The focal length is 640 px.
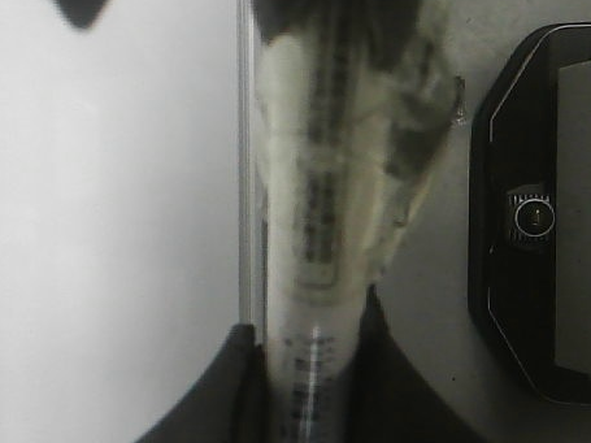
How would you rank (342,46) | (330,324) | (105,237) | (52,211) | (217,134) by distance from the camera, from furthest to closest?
(217,134)
(105,237)
(52,211)
(330,324)
(342,46)

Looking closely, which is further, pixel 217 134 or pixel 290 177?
pixel 217 134

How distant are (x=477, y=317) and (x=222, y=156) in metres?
0.636

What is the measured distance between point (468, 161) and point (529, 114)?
0.115 metres

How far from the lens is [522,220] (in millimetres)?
777

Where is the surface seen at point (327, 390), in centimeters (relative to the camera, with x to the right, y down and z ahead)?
(0.5, 2.8, 10.5)

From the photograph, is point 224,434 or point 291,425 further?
point 291,425

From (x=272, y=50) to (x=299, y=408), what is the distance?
0.058 metres

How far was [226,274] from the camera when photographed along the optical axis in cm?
35.1

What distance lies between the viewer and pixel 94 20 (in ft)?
0.958

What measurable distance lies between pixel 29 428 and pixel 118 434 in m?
0.045

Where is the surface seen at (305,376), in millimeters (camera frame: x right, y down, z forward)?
(2, 25, 104)

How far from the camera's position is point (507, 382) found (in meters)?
0.882

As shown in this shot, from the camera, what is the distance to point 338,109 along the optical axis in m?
0.085

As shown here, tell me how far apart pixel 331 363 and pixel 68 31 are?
231mm

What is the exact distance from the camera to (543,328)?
0.785 m

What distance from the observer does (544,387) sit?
785mm

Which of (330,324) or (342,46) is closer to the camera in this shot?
(342,46)

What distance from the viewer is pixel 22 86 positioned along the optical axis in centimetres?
27.1

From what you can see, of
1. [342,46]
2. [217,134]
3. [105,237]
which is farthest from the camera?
[217,134]

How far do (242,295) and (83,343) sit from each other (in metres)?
0.093

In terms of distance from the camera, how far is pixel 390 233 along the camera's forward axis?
0.335ft

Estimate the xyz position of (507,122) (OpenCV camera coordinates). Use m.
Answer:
(0.279, -0.130, 0.841)
